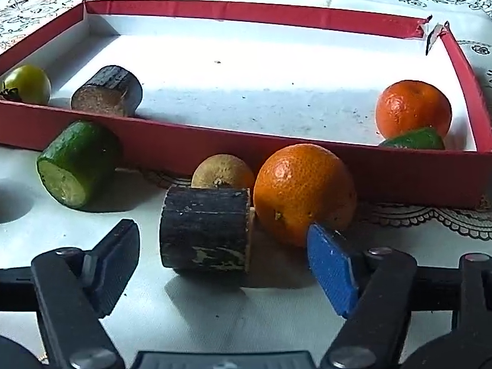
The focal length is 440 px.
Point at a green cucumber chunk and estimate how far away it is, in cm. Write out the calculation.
Pixel: (81, 159)
Opposite edges: (55, 138), (104, 185)
Size in the image = sqrt((104 - 55)^2 + (185 - 138)^2) = 68 px
True size ≈ 3.2 cm
Depth = focal length * true size / size in the image = 440 * 3.2 / 68 = 20.7 cm
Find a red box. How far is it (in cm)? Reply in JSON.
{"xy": [442, 178], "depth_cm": 18.9}
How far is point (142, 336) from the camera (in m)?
0.145
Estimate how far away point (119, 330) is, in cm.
14.7
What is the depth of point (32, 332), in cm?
14.2
